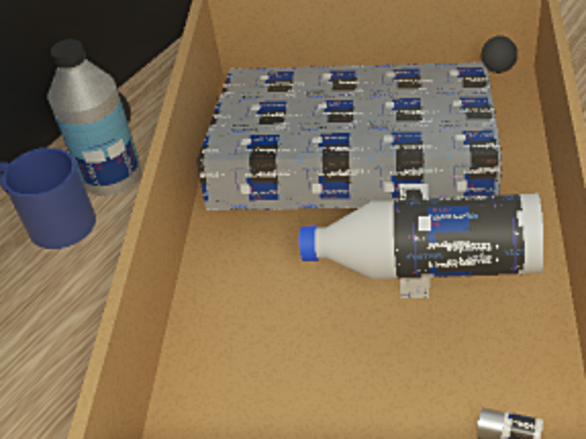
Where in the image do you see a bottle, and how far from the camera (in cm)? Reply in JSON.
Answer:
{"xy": [433, 237], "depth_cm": 70.3}

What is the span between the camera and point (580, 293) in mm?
758

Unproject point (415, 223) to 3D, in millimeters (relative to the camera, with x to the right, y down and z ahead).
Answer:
(99, 3, 708)

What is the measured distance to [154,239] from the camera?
79.9 centimetres

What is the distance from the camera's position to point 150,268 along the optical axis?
30.90 inches

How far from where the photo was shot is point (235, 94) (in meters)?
0.955

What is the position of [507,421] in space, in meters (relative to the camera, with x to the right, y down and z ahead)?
(0.172, 0.162, 0.691)

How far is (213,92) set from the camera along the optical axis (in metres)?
1.045

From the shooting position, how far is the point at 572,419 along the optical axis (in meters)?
0.713

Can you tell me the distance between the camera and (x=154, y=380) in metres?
0.789

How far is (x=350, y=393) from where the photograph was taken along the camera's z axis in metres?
0.757
